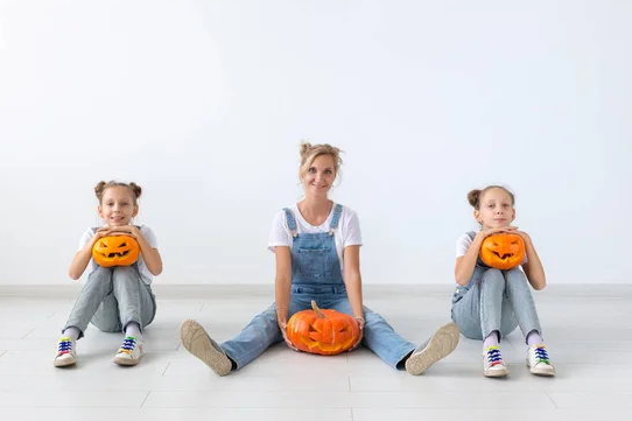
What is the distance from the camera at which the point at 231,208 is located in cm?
402

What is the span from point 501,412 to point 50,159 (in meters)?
2.72

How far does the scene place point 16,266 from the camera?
4.04 meters

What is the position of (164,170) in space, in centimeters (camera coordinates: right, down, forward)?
(-77, -20, 399)

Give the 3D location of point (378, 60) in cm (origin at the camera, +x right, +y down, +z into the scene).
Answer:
(32, -76, 397)

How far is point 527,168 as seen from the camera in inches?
158

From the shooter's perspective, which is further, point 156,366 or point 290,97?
point 290,97

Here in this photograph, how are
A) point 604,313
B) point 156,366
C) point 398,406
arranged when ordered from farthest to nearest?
point 604,313 > point 156,366 > point 398,406

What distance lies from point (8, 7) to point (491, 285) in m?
2.77

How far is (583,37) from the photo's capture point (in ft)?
13.1

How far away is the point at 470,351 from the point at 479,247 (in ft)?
1.29

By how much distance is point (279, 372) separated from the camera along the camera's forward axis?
8.60 ft

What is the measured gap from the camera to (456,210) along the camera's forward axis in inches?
159

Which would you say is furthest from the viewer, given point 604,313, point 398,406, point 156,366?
point 604,313

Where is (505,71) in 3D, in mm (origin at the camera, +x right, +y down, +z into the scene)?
(963, -705, 3977)

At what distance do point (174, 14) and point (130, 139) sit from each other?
2.19 feet

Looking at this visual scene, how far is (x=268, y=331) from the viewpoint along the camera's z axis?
9.61ft

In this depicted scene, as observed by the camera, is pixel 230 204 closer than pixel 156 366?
No

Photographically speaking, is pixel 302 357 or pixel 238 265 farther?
pixel 238 265

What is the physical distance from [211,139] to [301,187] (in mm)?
519

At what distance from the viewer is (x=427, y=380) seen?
8.30ft

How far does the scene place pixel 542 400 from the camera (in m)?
2.33

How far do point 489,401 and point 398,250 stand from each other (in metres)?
1.78
